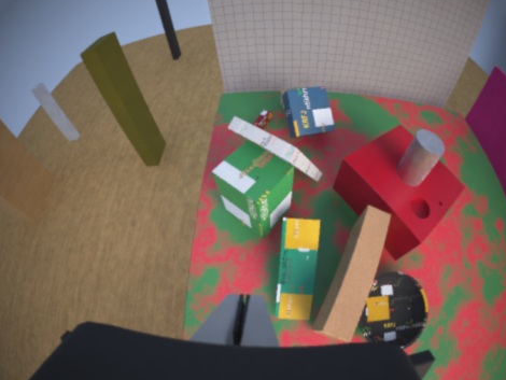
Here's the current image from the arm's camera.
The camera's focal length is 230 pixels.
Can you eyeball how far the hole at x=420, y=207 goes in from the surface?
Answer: 1.0 centimetres.
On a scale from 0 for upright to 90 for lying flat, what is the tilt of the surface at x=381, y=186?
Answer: 89°.
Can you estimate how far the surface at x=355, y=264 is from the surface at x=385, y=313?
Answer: 10.6 centimetres.
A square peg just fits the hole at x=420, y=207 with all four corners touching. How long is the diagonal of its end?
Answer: 3.3 centimetres.
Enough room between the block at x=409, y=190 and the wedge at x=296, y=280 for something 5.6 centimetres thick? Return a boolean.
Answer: True
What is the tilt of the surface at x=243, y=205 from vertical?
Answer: 0°.
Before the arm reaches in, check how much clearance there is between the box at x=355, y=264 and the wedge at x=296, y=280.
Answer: 0.8 centimetres.
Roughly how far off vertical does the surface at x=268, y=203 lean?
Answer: 0°.
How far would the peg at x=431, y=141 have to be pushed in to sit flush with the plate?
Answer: 6.8 centimetres.
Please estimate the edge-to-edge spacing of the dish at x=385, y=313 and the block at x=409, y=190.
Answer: 2.5 centimetres.
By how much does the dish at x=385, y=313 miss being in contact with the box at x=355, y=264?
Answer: 0.6 centimetres.
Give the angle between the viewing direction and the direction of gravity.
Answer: 33°.
